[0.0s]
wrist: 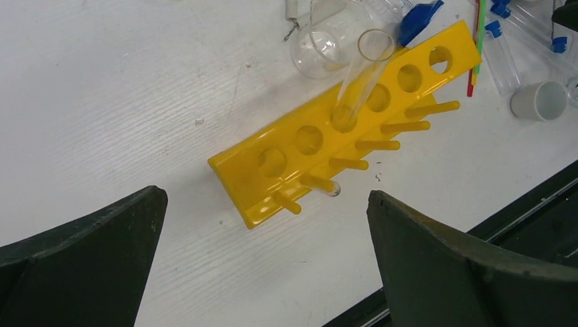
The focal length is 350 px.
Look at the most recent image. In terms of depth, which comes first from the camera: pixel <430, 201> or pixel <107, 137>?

pixel <107, 137>

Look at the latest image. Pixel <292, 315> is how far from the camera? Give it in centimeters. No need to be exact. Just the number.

35

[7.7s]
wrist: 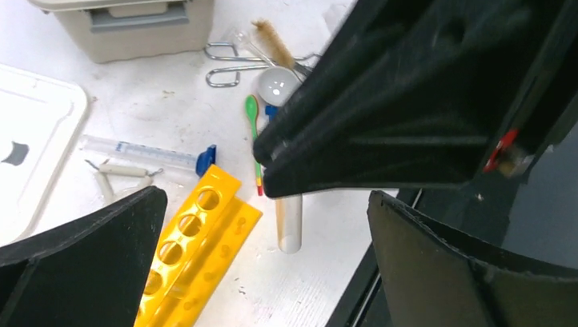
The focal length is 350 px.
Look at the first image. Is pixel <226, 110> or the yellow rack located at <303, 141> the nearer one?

yellow rack located at <303, 141>

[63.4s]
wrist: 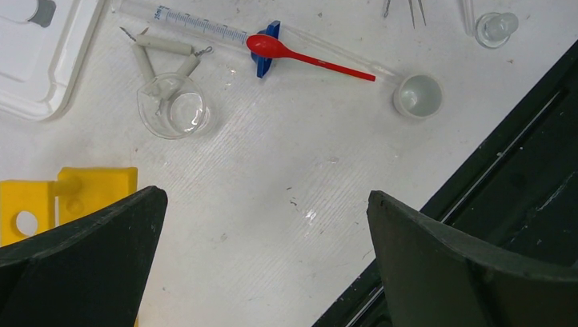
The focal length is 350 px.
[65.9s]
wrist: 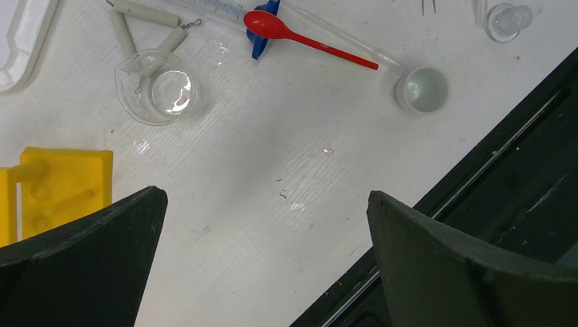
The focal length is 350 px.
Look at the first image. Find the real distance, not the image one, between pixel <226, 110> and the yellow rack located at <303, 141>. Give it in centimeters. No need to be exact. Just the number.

10

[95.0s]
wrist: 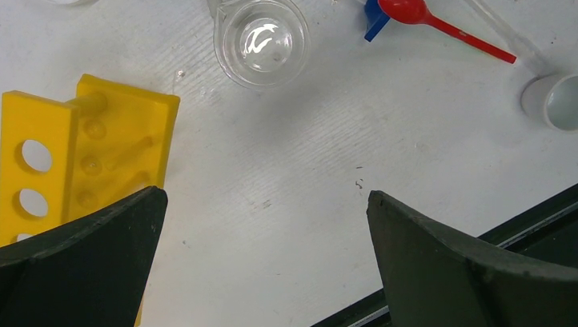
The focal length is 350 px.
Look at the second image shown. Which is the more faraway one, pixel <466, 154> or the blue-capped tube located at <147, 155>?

blue-capped tube located at <147, 155>

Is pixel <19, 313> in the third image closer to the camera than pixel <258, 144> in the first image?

Yes

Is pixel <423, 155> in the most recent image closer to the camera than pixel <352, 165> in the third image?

Yes

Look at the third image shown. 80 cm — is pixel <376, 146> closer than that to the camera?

Yes

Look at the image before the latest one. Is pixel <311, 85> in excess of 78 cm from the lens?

No

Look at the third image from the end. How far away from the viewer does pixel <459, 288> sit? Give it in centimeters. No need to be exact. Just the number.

8

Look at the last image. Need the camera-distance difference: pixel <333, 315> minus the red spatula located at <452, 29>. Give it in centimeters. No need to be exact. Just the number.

11

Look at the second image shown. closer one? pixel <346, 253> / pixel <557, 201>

pixel <346, 253>

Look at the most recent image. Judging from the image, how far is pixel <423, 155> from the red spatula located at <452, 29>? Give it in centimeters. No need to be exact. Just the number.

11

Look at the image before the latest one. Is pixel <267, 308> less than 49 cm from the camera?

Yes

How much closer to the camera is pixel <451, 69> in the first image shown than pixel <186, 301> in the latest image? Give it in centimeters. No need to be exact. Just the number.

6

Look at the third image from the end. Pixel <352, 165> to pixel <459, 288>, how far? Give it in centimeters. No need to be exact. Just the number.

30

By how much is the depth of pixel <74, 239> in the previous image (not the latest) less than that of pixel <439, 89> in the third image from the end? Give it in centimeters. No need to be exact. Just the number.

26

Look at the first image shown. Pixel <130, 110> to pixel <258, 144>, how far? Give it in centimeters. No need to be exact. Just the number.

14

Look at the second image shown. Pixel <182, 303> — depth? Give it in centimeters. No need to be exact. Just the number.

39

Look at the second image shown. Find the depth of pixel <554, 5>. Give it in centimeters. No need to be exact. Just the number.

9

